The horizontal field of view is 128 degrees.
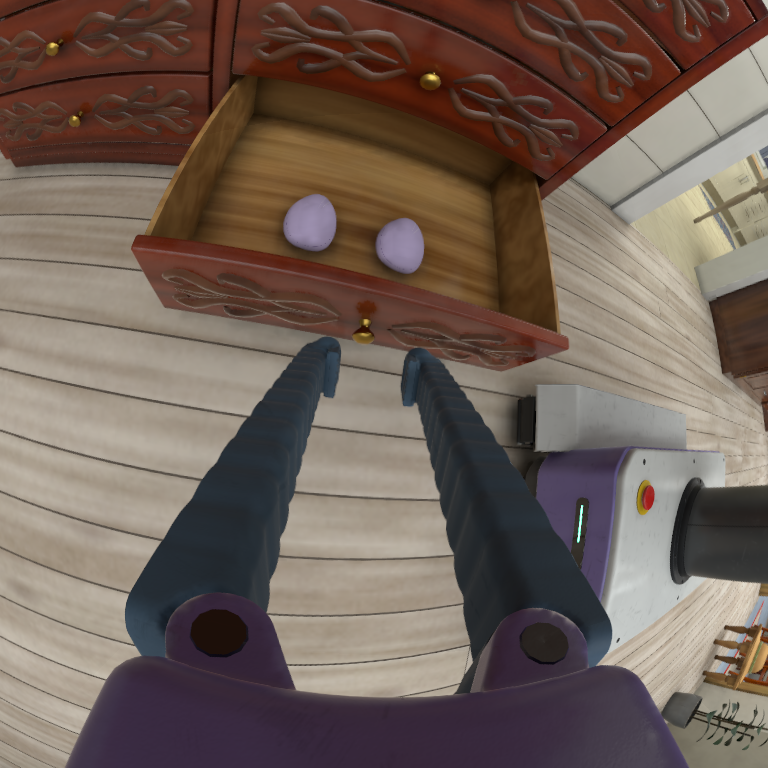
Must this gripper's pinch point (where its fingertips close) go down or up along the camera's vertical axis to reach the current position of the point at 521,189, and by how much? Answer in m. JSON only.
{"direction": "up", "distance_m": 0.310}

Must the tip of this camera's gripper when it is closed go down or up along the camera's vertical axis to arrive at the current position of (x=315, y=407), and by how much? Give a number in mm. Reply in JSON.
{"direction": "down", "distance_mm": 27}

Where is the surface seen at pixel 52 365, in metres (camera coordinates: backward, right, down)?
(-0.333, -0.477, -0.027)

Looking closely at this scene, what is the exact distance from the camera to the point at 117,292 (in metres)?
0.386

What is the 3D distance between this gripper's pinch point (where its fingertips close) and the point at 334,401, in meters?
0.186

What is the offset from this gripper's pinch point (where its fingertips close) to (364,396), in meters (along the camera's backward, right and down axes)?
(-0.190, -0.017, 0.030)

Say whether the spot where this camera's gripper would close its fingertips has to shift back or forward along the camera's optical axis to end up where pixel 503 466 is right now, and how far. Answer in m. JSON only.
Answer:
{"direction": "back", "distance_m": 0.185}

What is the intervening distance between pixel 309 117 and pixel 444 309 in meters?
0.435

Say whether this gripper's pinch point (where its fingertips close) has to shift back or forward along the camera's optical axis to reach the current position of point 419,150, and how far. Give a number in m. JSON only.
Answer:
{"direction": "forward", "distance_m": 0.209}

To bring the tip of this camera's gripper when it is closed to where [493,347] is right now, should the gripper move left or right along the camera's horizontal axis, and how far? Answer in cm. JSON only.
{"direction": "right", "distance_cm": 14.1}

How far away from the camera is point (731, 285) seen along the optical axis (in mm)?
1046

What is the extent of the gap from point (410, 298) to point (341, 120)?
40.1 centimetres

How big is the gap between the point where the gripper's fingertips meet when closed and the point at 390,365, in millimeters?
214

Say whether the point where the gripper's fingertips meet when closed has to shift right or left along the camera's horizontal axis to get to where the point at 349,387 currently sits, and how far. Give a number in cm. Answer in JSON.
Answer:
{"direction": "left", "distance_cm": 3.8}

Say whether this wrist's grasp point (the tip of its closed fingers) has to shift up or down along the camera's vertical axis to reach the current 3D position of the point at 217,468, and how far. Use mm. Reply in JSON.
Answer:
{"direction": "down", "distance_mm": 37}

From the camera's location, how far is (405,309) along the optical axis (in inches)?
12.73

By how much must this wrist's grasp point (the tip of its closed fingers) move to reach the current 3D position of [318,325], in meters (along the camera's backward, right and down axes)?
(-0.080, -0.063, -0.054)

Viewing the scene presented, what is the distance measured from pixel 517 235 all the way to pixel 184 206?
0.470 metres

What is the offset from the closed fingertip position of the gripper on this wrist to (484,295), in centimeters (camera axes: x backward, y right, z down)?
(-20.6, 16.7, -12.5)

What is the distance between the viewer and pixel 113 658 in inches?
10.98
